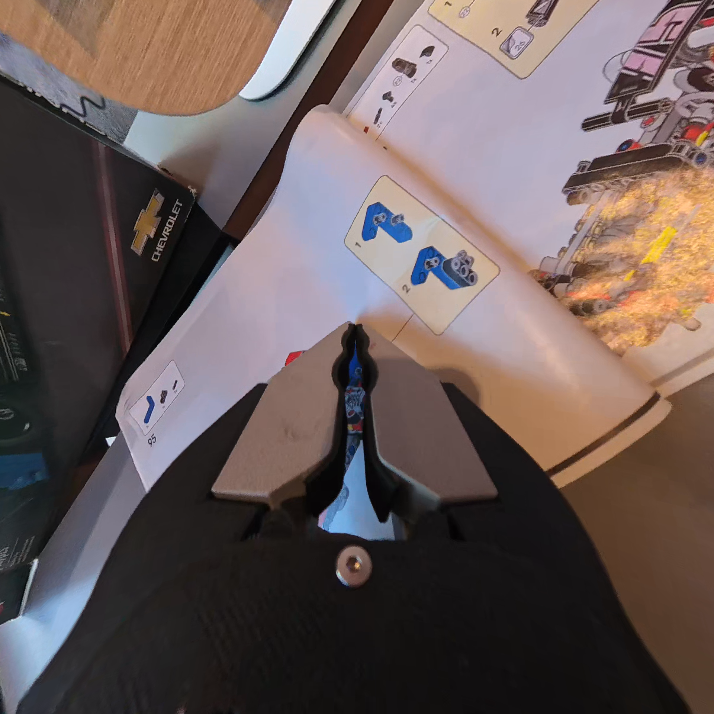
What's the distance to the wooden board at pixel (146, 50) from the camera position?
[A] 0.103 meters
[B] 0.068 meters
[A]
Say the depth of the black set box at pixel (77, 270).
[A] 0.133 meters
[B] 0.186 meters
[B]
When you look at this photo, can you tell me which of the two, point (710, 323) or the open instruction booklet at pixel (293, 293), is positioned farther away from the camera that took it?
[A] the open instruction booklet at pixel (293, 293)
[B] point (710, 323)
[A]
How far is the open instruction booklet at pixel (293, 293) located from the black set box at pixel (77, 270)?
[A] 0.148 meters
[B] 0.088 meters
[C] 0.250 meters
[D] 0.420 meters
[A]
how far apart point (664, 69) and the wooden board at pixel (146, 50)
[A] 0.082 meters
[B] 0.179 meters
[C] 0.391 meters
[B]
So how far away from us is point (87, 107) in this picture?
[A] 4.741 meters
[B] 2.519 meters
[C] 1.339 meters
[C]
